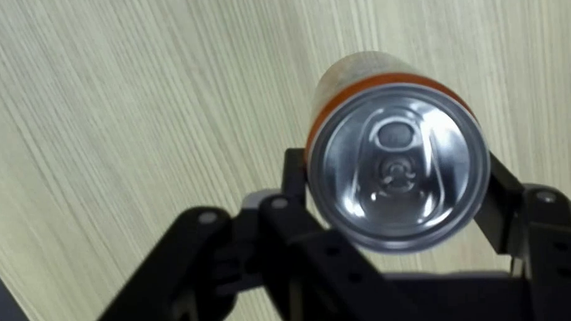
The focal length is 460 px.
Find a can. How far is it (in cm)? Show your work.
Pixel: (396, 144)
Endpoints: (312, 114), (477, 208)
Apparent size = √((477 - 312)² + (208 - 114)²) = 190 px
Real size ≈ 6.0 cm
Distance from the camera = focal length × real size / apparent size = 460 × 6.0 / 190 = 14.5 cm
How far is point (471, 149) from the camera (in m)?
0.141
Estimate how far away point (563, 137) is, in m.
0.390
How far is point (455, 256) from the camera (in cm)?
43.8
